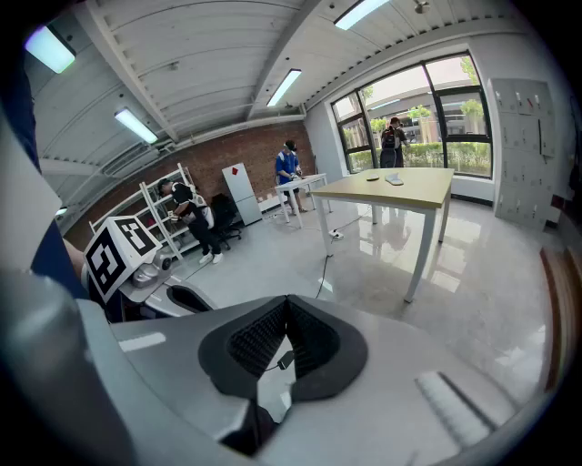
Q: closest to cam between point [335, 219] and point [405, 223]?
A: Point [405, 223]
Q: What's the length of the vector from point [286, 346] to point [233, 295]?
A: 0.81 meters
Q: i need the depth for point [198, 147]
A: 2.84 meters
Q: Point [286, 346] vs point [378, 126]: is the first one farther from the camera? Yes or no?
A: No
